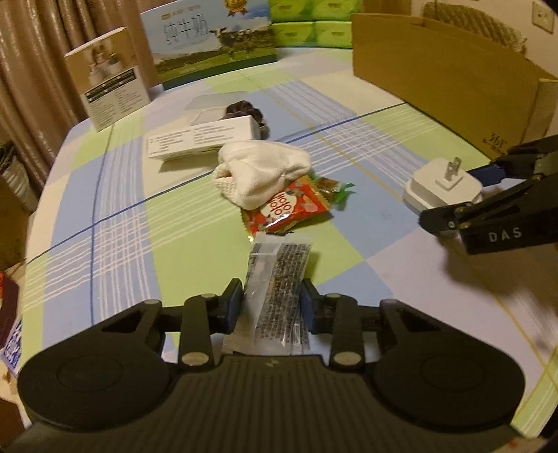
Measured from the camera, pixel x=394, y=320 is 0.08 meters away.
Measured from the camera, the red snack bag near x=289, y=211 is 0.20 meters away.
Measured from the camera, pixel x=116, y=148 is 0.35 meters away.
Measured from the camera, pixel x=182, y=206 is 0.25 meters away.
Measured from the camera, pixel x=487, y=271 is 0.15 meters away.
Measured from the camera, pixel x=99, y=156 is 0.35 meters away.
